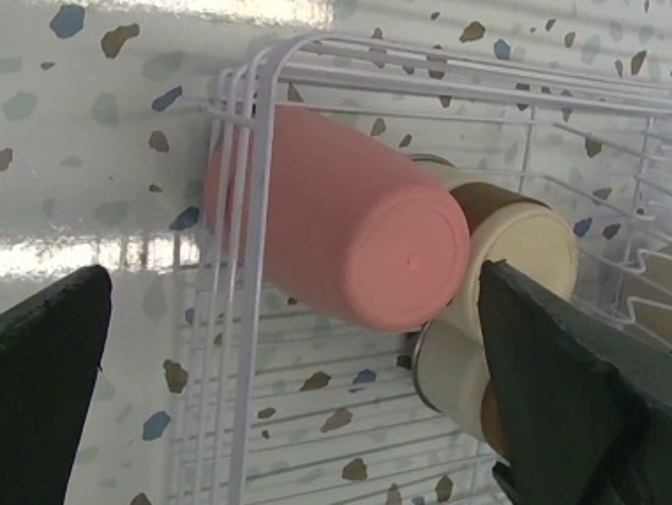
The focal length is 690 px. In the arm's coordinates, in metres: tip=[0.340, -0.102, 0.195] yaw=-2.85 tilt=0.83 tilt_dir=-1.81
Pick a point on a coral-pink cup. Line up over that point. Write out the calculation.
Coral-pink cup: pixel (367, 237)
Where the gripper would land: (111, 158)
Offset right in the picture ~ 0.052 m
Offset up in the picture ~ -0.011 m
Picture right, in the arm's axes = (cos(yaw), sin(yaw)) = (cos(-2.85), sin(-2.85)) = (-0.958, -0.287)
Picture up, in the arm's axes = (-sin(yaw), cos(yaw)) = (0.287, -0.958)
Move = offset right * picture right + offset up * picture up = 0.052 * (-0.958, -0.287) + (-0.011) * (0.287, -0.958) = (-0.053, -0.004) m
New position = tip + move = (0.340, -0.102) + (-0.053, -0.004) = (0.287, -0.106) m
Length of the move = sqrt((-0.053)**2 + (-0.004)**2) = 0.053 m
Already lined up (within 0.02 m)? 0.053 >= 0.02, so no
